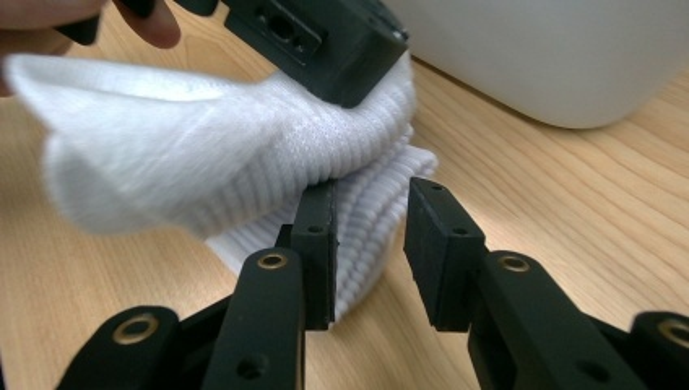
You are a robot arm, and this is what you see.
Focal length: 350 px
3D distance between the white knitted sock located at (244,171) and the surface at (364,278) - 1.9 inches
larger camera distance the surface at (543,147) or the white knitted sock located at (244,171) - the surface at (543,147)
the surface at (96,311) depth from viewpoint - 5.4 inches
